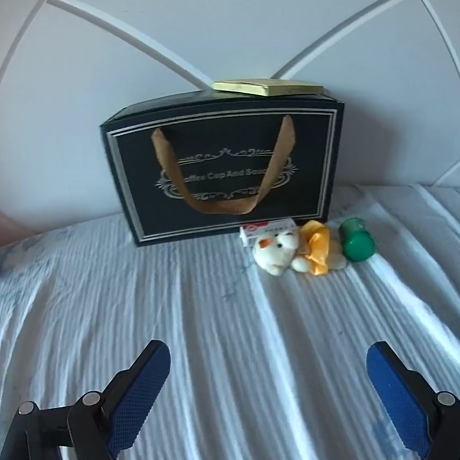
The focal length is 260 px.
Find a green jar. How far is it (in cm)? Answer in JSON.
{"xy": [357, 240], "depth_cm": 30.6}
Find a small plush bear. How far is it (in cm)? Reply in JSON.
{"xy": [295, 251], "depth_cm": 29.6}
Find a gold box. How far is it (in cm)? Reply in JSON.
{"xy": [270, 87], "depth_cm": 22.6}
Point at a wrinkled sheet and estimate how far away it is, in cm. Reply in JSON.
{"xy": [146, 302], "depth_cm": 27.6}
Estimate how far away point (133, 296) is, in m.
0.28
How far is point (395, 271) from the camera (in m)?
0.30
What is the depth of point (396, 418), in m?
0.08
